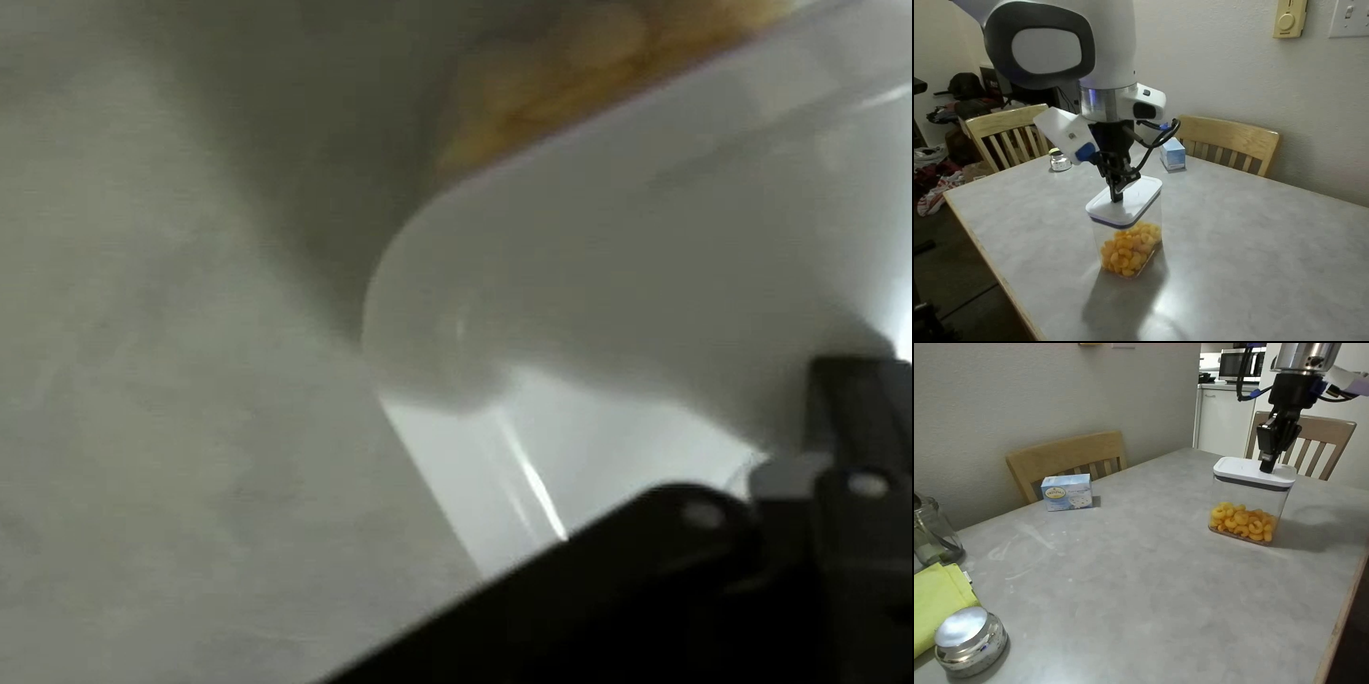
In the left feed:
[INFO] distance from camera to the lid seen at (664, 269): 16.1 centimetres
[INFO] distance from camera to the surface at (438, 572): 37.8 centimetres
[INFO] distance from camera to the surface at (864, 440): 13.4 centimetres
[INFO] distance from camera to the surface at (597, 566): 11.1 centimetres
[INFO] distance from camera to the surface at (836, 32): 14.5 centimetres
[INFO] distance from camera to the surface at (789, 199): 15.6 centimetres
